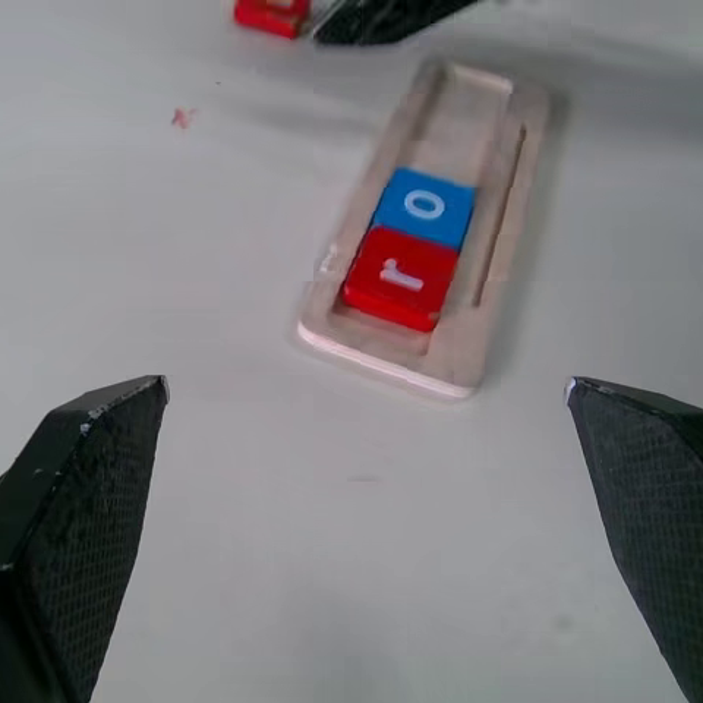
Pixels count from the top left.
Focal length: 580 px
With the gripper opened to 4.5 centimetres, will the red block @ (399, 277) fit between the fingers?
Yes
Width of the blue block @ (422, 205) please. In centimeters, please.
Around 3.1 centimetres, I'd say.
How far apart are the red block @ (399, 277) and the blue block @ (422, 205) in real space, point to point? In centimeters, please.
Somewhere around 3.5 centimetres.
